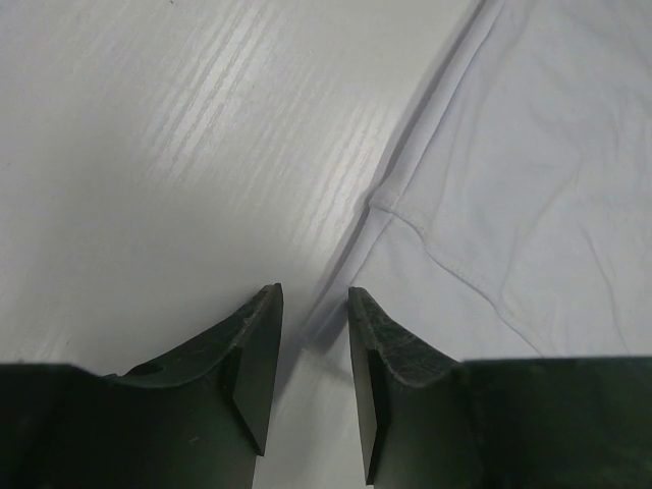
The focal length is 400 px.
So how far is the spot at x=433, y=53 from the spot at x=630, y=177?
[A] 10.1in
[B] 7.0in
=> B
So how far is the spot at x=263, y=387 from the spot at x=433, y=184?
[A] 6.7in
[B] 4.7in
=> B
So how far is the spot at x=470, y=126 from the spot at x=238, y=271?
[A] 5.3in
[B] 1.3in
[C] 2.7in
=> A
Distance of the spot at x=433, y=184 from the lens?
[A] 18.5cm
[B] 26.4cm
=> A
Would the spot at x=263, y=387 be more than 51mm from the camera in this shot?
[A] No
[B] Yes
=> B
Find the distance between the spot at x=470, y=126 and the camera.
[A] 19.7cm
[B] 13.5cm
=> A
